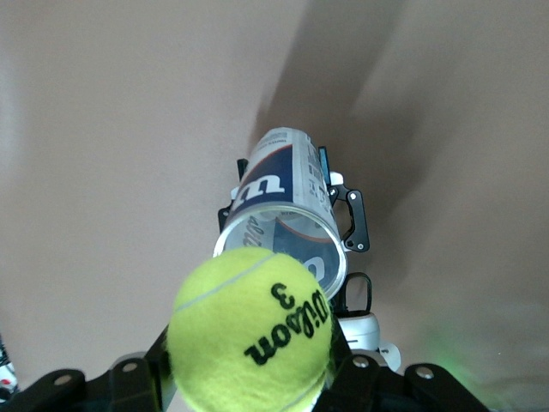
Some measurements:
Input: Is it the spot at column 353, row 196 or the spot at column 478, row 151 that's farther from the camera?
Output: spot at column 478, row 151
Input: How far from the camera would you say the spot at column 328, row 378 is? Measure in centimetres. Leave out the unit.
Output: 12.6
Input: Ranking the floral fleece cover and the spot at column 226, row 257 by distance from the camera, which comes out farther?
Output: Not found
